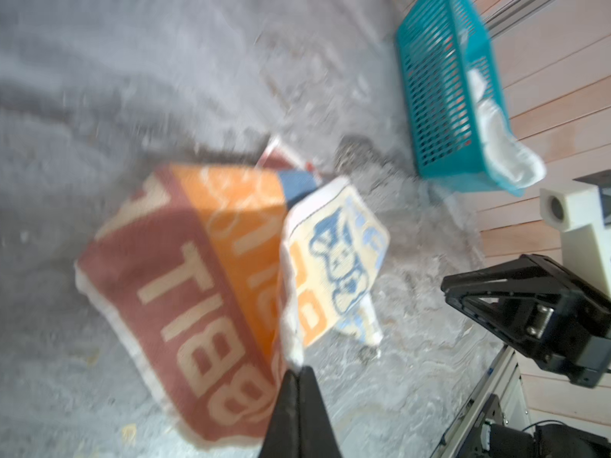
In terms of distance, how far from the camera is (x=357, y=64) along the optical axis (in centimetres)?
38.4

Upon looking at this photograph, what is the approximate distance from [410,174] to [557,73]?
18.35 inches

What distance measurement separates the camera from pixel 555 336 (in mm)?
212

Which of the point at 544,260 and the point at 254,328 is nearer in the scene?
the point at 254,328

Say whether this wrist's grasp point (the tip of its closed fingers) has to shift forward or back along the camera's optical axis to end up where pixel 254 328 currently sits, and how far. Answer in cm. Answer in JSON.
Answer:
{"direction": "forward", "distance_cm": 8.2}

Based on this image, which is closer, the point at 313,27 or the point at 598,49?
the point at 313,27

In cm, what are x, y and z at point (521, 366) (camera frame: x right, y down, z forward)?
(54.2, 32.3, 64.9)

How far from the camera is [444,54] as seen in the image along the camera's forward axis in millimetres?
409

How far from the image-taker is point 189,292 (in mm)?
160

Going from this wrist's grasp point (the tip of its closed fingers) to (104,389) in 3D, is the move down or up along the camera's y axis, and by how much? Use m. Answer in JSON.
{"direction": "down", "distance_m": 0.030}

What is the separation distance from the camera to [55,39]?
0.152 meters

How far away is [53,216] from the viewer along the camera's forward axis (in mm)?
137

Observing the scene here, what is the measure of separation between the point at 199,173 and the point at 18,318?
0.113m

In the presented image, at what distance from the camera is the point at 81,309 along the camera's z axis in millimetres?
137

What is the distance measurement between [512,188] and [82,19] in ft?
1.856

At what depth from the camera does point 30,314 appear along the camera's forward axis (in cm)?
12.4

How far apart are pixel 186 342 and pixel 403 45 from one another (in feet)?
1.822

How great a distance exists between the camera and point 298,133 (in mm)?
277

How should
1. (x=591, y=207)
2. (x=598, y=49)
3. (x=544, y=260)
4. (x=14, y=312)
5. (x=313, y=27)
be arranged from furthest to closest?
1. (x=598, y=49)
2. (x=313, y=27)
3. (x=544, y=260)
4. (x=591, y=207)
5. (x=14, y=312)

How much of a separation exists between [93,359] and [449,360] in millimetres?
464

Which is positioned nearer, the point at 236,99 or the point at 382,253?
the point at 236,99

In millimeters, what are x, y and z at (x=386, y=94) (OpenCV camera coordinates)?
(132, -208, 432)

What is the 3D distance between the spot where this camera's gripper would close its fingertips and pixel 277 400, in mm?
19

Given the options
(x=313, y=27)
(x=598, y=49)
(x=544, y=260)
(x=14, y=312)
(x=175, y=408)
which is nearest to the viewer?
(x=14, y=312)

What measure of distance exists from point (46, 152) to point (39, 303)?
7.7 cm

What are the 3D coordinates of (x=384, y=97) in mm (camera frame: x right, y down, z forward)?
(127, -199, 424)

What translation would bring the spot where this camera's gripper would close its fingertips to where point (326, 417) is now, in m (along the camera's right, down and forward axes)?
(0.009, -0.005, -0.024)
